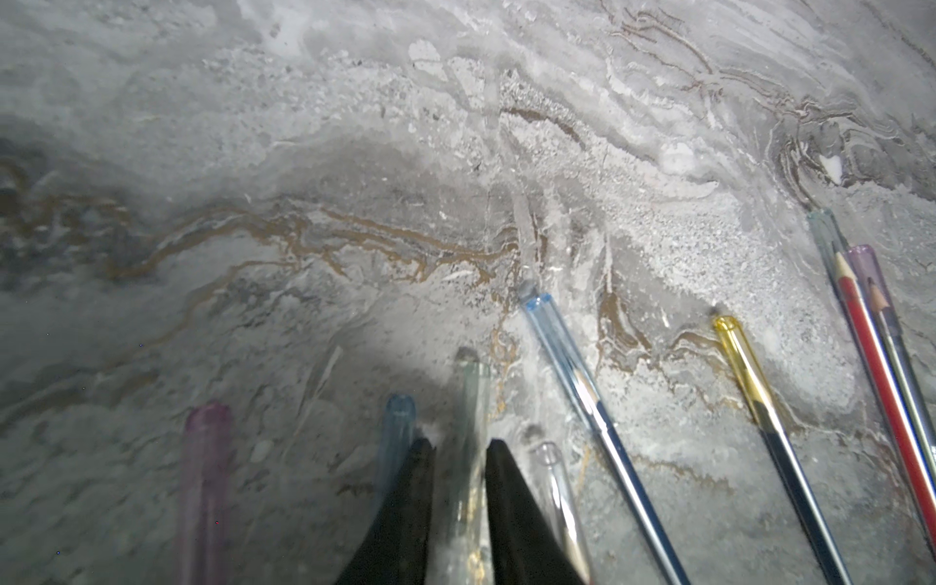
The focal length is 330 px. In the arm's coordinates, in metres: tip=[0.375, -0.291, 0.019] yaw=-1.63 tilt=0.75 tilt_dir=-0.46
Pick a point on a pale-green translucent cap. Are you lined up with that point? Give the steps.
Pale-green translucent cap: pixel (474, 399)
Where the gripper would land if it went straight down: (456, 458)
Offset right in the picture ≈ 0.006 m
Offset up in the picture ≈ 0.015 m
Picture right, in the arm's axes = (cos(yaw), sin(yaw)) = (cos(-1.63), sin(-1.63)) = (-0.059, -0.998)
Picture up, in the arm's axes = (-sin(yaw), cos(yaw)) = (0.998, -0.059)
Move = offset right × picture right + offset up × picture up = 0.006 × (-0.059, -0.998) + 0.015 × (0.998, -0.059) = (0.015, -0.007) m
Target = tip + move = (0.375, -0.291) + (0.015, -0.007) = (0.390, -0.298) m
Distance to move = √(0.015² + (-0.007)²) = 0.017 m
Lined up (within 0.02 m)? 0.017 < 0.02, so yes
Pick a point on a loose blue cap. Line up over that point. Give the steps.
Loose blue cap: pixel (399, 430)
Where the gripper would land if it went straight down: (456, 458)
Offset right in the picture ≈ -0.018 m
Offset up in the picture ≈ 0.009 m
Picture right, in the arm's axes = (cos(yaw), sin(yaw)) = (cos(-1.63), sin(-1.63)) = (-0.059, -0.998)
Picture up, in the arm's axes = (-sin(yaw), cos(yaw)) = (0.998, -0.059)
Move = offset right × picture right + offset up × picture up = -0.018 × (-0.059, -0.998) + 0.009 × (0.998, -0.059) = (0.010, 0.017) m
Target = tip + move = (0.375, -0.291) + (0.010, 0.017) = (0.385, -0.274) m
Distance to move = √(0.010² + 0.017²) = 0.01972 m
Already lined up (within 0.02 m)? 0.01972 < 0.02, so yes
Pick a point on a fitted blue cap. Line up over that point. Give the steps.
Fitted blue cap: pixel (547, 324)
Where the gripper would land if it went straight down: (456, 458)
Offset right in the picture ≈ 0.031 m
Offset up in the picture ≈ 0.038 m
Picture right, in the arm's axes = (cos(yaw), sin(yaw)) = (cos(-1.63), sin(-1.63)) = (-0.059, -0.998)
Picture up, in the arm's axes = (-sin(yaw), cos(yaw)) = (0.998, -0.059)
Move = offset right × picture right + offset up × picture up = 0.031 × (-0.059, -0.998) + 0.038 × (0.998, -0.059) = (0.036, -0.033) m
Target = tip + move = (0.375, -0.291) + (0.036, -0.033) = (0.411, -0.324) m
Distance to move = √(0.036² + (-0.033)²) = 0.049 m
Already lined up (within 0.02 m)? 0.049 ≥ 0.02, so no
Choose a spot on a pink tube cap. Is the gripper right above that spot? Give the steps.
Pink tube cap: pixel (202, 471)
Where the gripper would land if it went straight down: (456, 458)
Offset right in the picture ≈ -0.065 m
Offset up in the picture ≈ 0.003 m
Picture right, in the arm's axes = (cos(yaw), sin(yaw)) = (cos(-1.63), sin(-1.63)) = (-0.059, -0.998)
Picture up, in the arm's axes = (-sin(yaw), cos(yaw)) = (0.998, -0.059)
Move = offset right × picture right + offset up × picture up = -0.065 × (-0.059, -0.998) + 0.003 × (0.998, -0.059) = (0.007, 0.065) m
Target = tip + move = (0.375, -0.291) + (0.007, 0.065) = (0.382, -0.226) m
Distance to move = √(0.007² + 0.065²) = 0.065 m
Lined up (within 0.02 m)? 0.065 ≥ 0.02, so no
